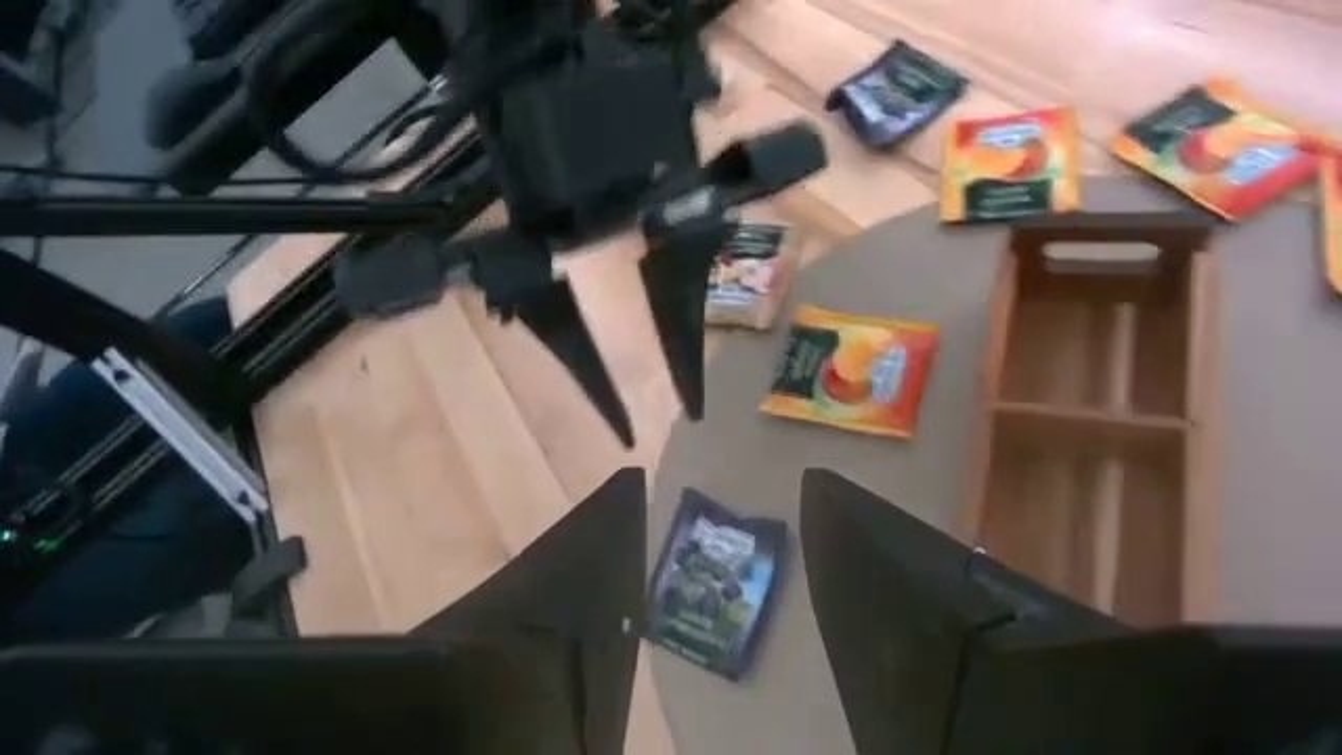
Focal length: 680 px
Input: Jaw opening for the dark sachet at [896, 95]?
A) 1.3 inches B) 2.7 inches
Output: B
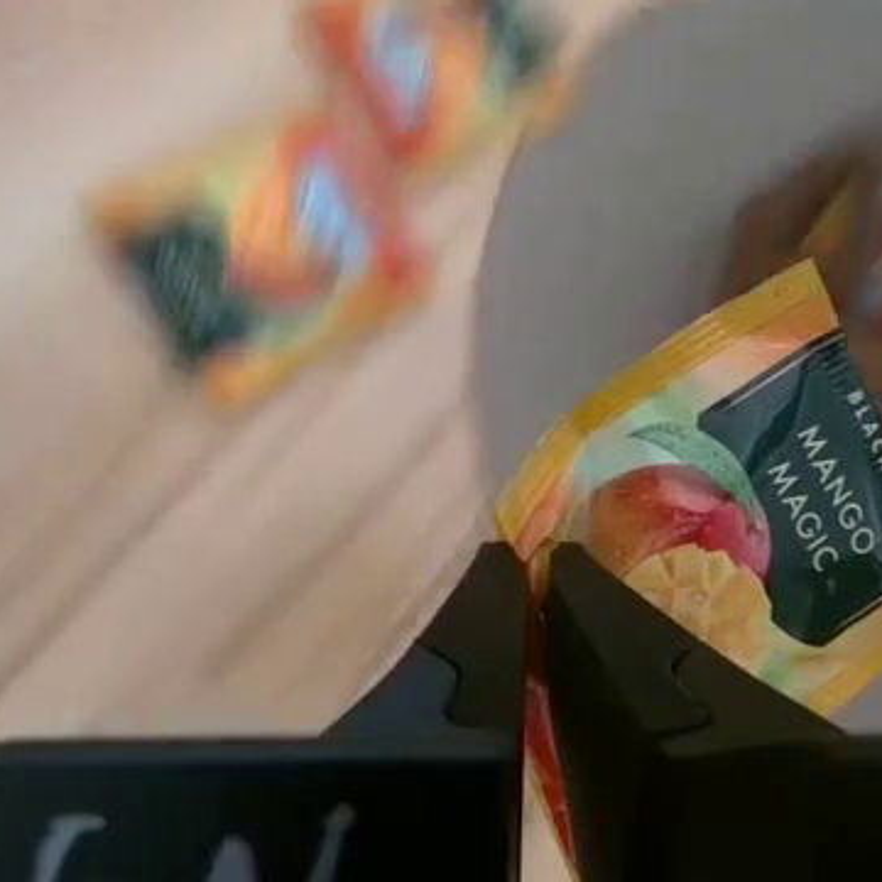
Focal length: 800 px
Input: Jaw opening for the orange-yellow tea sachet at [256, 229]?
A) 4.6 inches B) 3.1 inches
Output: B
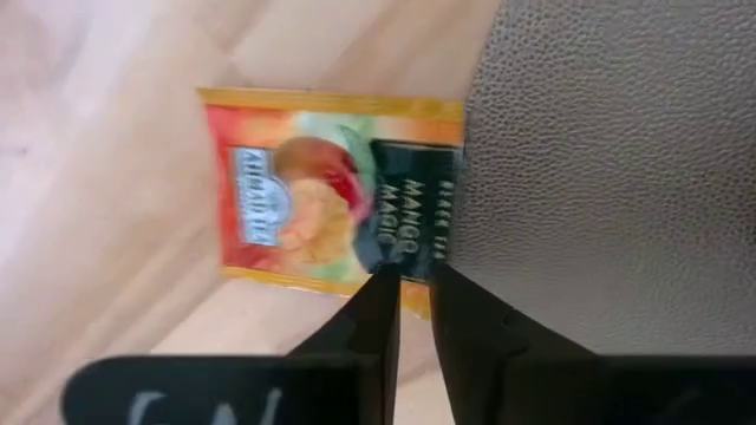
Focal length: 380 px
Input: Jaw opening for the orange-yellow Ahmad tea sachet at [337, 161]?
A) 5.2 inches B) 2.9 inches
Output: B
